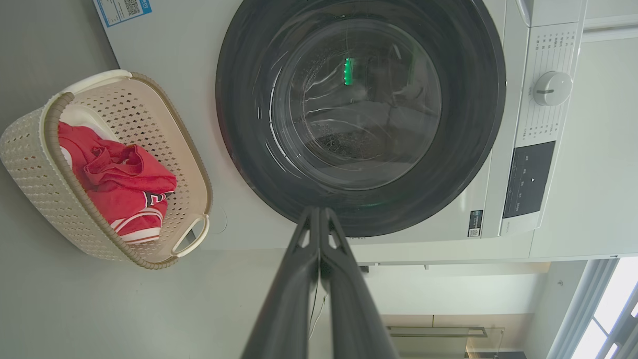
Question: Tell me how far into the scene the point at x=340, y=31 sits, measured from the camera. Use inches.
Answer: approximately 17.0 in

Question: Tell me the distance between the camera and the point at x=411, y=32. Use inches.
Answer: approximately 15.9 in

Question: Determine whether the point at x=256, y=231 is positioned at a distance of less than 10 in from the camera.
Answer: no

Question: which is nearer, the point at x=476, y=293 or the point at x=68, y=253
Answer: the point at x=68, y=253

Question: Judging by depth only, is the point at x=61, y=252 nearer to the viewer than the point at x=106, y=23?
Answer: yes

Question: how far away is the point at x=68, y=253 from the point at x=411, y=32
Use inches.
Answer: approximately 25.2 in

